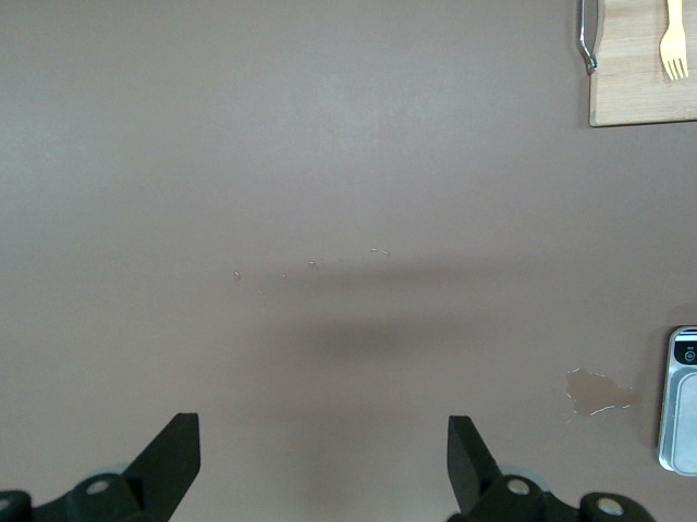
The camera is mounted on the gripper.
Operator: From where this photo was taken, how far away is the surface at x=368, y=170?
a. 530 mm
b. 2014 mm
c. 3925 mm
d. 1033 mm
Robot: a
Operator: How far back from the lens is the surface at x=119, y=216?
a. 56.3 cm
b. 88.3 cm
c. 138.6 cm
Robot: a
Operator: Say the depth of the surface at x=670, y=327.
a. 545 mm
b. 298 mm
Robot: a
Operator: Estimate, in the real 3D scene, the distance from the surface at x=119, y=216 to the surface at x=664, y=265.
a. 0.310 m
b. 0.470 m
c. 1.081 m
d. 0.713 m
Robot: d
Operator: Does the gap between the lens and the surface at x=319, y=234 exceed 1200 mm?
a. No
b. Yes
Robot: a
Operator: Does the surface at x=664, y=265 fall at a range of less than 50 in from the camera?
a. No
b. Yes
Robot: b
